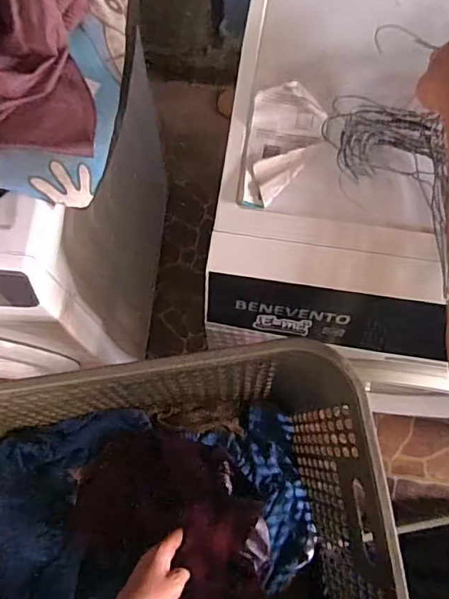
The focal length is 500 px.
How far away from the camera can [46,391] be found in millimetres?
600

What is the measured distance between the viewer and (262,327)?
0.621 meters

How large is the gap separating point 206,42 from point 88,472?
3.798ft

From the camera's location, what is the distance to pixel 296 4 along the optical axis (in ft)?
2.138

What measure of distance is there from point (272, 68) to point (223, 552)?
580 mm

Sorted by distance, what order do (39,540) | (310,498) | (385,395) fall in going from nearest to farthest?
(39,540), (310,498), (385,395)

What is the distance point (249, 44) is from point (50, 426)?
0.603m

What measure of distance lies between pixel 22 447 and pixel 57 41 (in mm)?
549

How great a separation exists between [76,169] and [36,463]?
0.448 metres

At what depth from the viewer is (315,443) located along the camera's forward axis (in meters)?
0.781

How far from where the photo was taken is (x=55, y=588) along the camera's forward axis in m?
0.666

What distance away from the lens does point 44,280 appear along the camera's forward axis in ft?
1.922

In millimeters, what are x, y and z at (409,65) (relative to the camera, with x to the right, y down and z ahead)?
(212, -265, 605)

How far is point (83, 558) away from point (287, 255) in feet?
1.678

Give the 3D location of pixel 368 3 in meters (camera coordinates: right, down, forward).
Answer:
(0.179, -0.364, 0.664)

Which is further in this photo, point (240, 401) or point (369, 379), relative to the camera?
point (369, 379)

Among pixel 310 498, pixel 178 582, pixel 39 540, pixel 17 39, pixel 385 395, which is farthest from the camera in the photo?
pixel 385 395

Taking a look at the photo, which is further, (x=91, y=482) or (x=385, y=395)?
(x=385, y=395)

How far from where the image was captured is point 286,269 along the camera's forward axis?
1.800 feet

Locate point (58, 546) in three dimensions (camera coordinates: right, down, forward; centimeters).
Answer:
(-23.8, 35.6, 68.9)

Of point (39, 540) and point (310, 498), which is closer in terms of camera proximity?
point (39, 540)

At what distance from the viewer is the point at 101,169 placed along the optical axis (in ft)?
1.947

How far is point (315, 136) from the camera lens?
1.942ft
